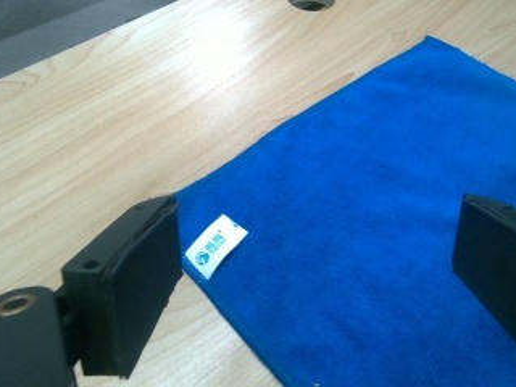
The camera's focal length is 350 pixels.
Prompt: Looking at the white tag, how wide is it? Tell me briefly.
Response: Maybe 1.9 centimeters.

Prompt: Estimate the actual length of the white tag. Tell me briefly.
Response: About 3.5 centimeters.

Prompt: From this vantage point, how far off is the blue cloth? Tell me briefly.
Response: It's about 19.1 centimeters away.

